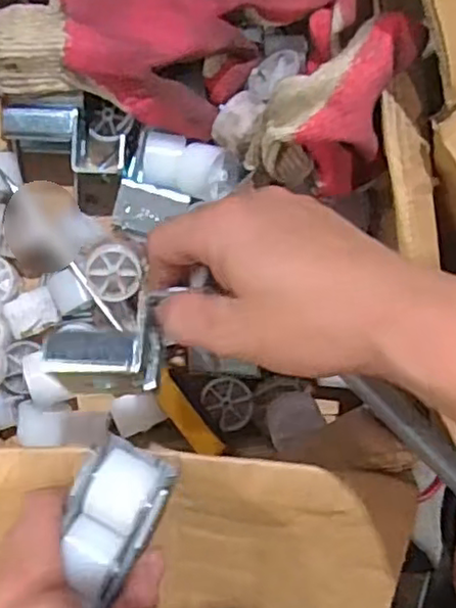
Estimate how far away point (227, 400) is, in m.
0.427
